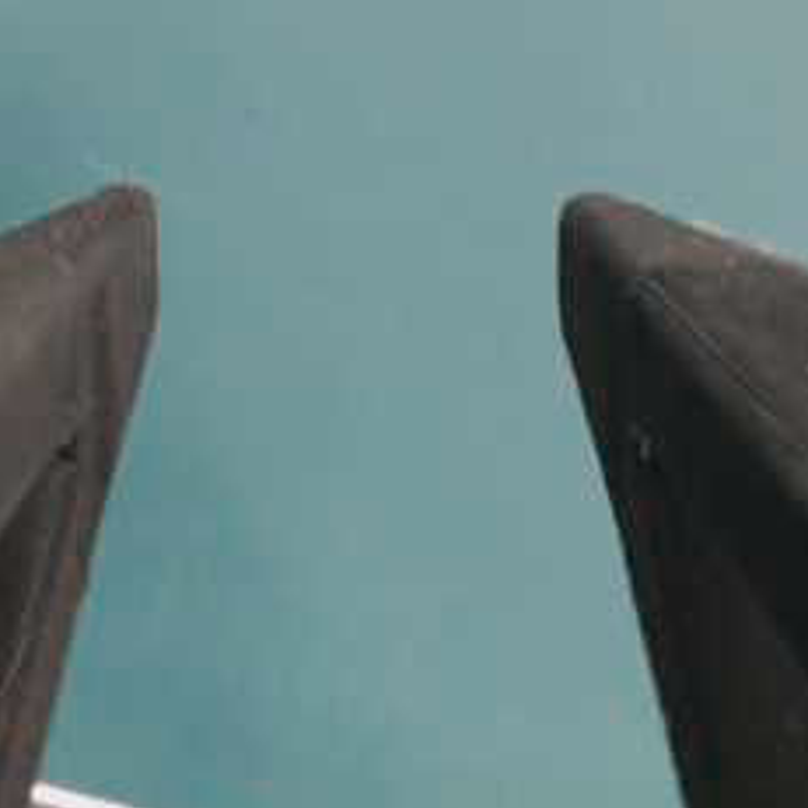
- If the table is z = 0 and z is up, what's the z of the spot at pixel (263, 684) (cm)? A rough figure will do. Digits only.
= 0
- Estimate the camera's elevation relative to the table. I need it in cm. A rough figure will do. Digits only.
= 22
